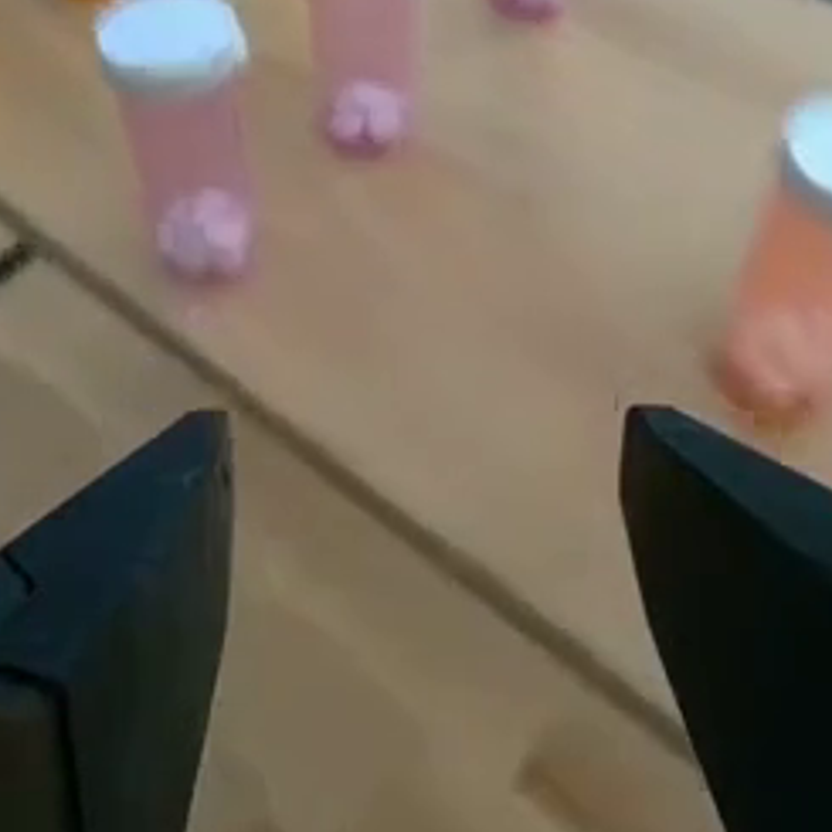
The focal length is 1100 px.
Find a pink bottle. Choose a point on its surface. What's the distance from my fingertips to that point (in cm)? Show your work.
Where the fingertips would meet: pixel (448, 451), depth ≈ 10.9 cm
Pink bottle: pixel (164, 28), depth ≈ 20.1 cm
Forward = object depth - fingertip depth = 20.1 - 10.9 = 9.2 cm
Right of the fingertips ≈ -4.3 cm
Down from the fingertips ≈ -6.2 cm
Total distance = √(forward² + right² + down²) = √(9.2² + (-4.3)² + (-6.2)²) = 11.9 cm
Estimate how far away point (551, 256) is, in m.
0.24
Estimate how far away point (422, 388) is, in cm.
22.0
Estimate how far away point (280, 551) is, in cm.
35.8
